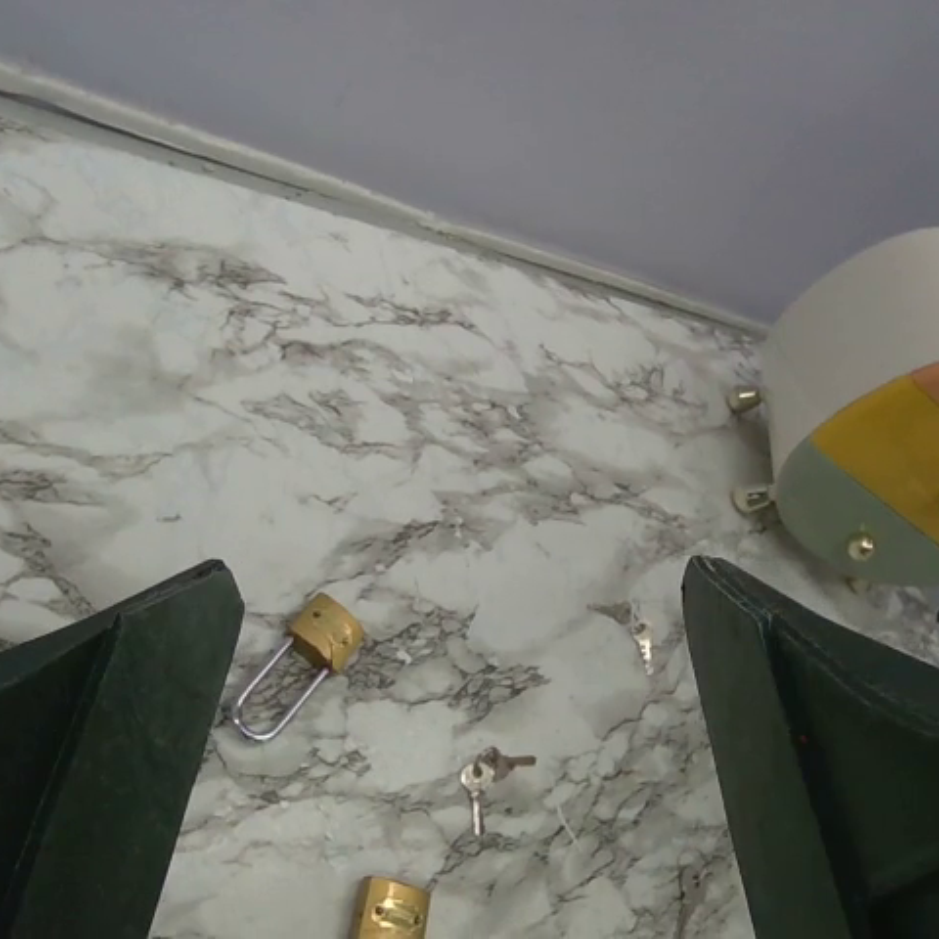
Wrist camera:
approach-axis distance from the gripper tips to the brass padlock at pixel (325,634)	87 mm
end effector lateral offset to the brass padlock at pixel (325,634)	69 mm left
